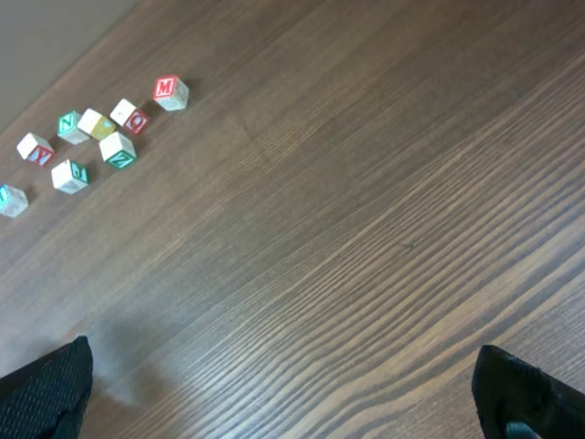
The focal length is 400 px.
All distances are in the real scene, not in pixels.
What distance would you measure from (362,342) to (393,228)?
10.9 centimetres

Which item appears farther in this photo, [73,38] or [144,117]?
[73,38]

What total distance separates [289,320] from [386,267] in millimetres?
106

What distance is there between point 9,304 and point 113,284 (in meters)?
0.165

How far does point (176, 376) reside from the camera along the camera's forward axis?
0.405m

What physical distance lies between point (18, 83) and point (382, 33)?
0.530 metres

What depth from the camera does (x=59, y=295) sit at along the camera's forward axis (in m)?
0.479

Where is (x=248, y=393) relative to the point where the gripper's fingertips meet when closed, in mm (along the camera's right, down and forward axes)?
(-40, 132, 284)

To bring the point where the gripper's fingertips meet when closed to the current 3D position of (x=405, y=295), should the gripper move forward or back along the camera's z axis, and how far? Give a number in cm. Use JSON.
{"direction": "forward", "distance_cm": 26.6}

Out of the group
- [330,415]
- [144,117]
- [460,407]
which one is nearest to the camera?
[460,407]

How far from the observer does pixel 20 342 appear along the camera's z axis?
477 millimetres

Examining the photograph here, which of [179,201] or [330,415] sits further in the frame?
[179,201]

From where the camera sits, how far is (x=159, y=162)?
1.609 feet

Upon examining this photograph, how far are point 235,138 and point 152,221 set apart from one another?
0.140 m

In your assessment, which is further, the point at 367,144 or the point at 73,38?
the point at 73,38

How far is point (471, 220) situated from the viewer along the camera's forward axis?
0.362 m

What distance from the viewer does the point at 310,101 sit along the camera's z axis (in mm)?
449

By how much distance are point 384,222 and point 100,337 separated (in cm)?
34.1

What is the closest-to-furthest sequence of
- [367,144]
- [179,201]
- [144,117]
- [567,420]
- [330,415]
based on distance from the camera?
[567,420] < [330,415] < [367,144] < [179,201] < [144,117]

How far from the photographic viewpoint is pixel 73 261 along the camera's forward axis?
48.8cm

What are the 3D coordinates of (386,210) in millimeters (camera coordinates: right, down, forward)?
(92, -9, 388)

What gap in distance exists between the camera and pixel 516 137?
14.56 inches

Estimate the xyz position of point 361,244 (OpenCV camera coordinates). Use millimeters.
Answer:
(67, 24, 386)

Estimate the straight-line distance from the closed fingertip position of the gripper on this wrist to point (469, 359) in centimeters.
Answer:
29.2

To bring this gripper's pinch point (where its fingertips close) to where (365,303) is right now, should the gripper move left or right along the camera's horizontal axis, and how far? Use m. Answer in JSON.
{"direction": "right", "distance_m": 0.070}

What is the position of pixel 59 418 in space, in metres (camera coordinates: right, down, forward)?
(-0.049, 0.042, 0.082)

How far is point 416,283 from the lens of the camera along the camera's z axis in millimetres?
361
